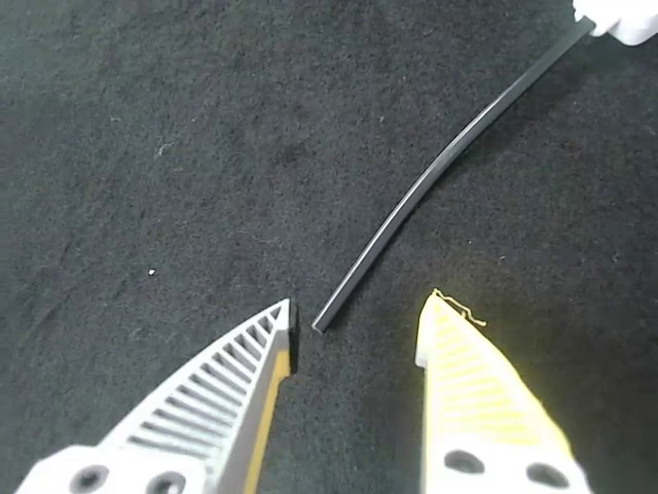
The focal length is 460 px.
<question>is the camera less than 20 inches away from the spot at pixel (81, 127)</question>
<answer>yes</answer>
<question>distance between the spot at pixel (424, 16) and the black lead at (411, 201)? Use a full sentence.</question>
<answer>The distance of the spot at pixel (424, 16) from the black lead at (411, 201) is about 3.0 inches.</answer>
<question>Give me the range from the camera to the black lead at (411, 201). Use a full sentence.</question>
<answer>In this image, the depth of the black lead at (411, 201) is roughly 6.2 inches.</answer>
<question>Which is closest to the camera between the spot at pixel (328, 363) and the spot at pixel (521, 455)? Use a full sentence.</question>
<answer>The spot at pixel (328, 363) and the spot at pixel (521, 455) differ in depth, and the closer of them is the spot at pixel (521, 455).</answer>
